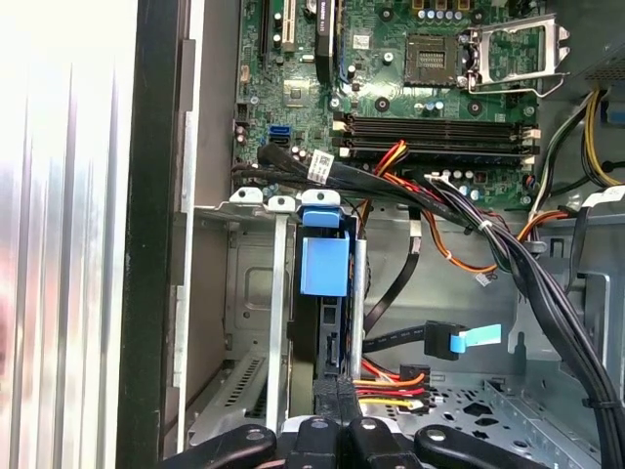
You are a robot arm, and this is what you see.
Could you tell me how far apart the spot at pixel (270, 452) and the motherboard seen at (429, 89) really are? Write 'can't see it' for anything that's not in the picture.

298 mm

